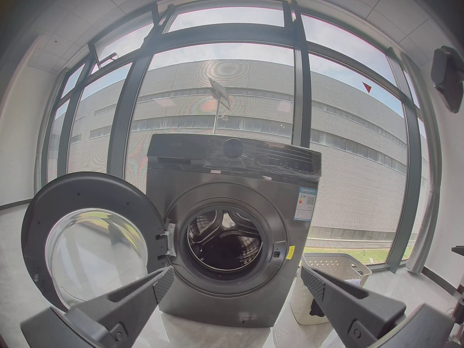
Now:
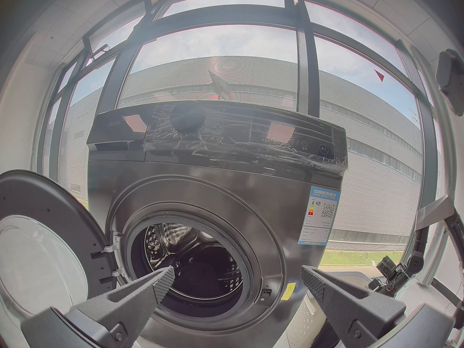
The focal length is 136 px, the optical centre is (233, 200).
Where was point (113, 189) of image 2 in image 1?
[175, 189]
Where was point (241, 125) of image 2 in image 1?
[263, 154]
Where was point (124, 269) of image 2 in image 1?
[174, 249]
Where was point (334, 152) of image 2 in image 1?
[313, 167]
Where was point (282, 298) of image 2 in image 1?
[287, 257]
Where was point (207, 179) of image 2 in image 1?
[244, 184]
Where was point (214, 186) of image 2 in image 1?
[248, 188]
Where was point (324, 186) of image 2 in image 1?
[307, 186]
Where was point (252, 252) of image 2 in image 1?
[268, 227]
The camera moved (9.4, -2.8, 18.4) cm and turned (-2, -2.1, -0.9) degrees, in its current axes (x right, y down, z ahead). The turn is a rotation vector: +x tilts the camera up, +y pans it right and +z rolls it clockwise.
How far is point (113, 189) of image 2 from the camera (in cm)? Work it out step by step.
Match in image 1: (175, 189)
Lens distortion: too large to triangulate
Depth ≈ 24.4 cm
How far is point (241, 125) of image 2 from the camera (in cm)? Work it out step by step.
Match in image 1: (263, 154)
Lens distortion: too large to triangulate
Depth ≈ 20.7 cm
